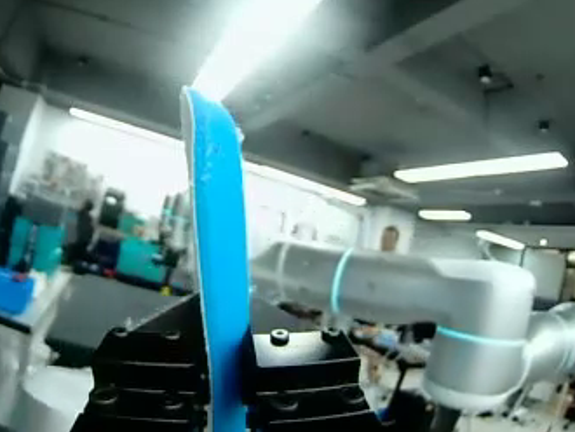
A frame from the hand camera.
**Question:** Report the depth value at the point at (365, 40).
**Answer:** 257.8 centimeters or so.

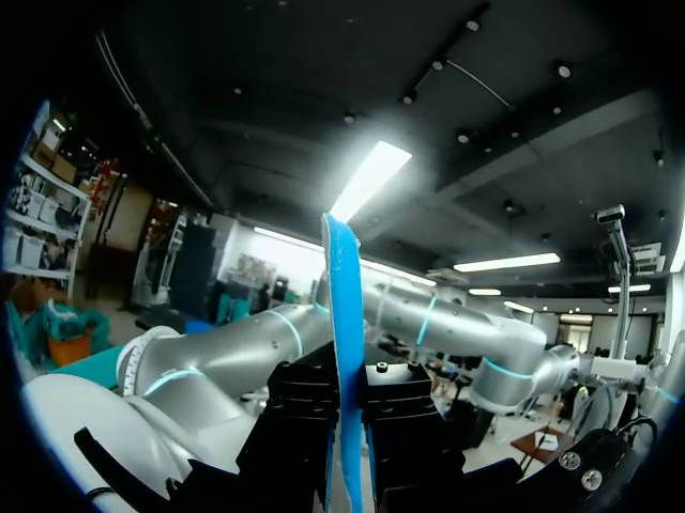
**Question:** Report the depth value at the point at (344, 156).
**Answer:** 277.7 centimeters or so.

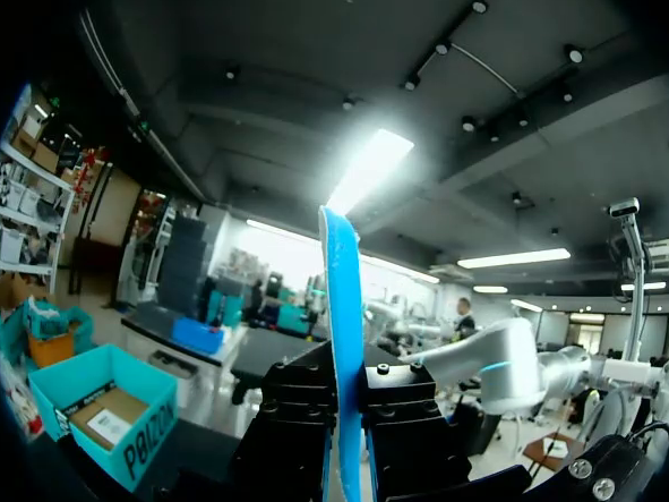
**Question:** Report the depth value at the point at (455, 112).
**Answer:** 178.4 centimeters or so.

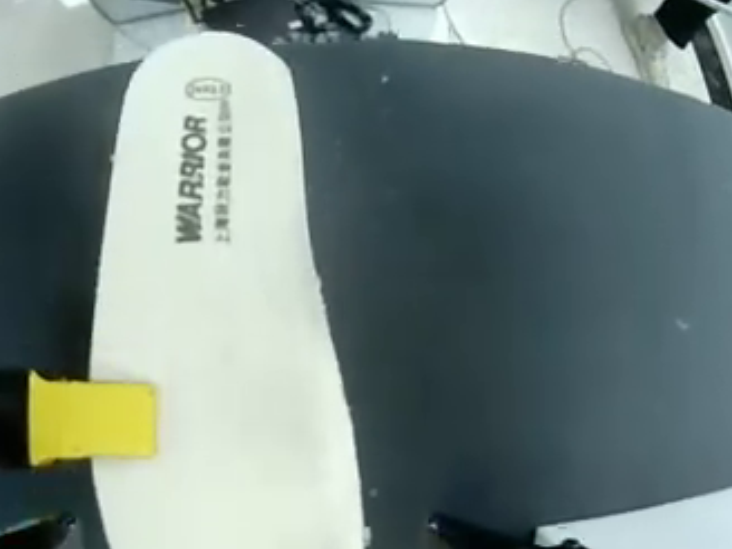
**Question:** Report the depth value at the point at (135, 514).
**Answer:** 11.5 centimeters or so.

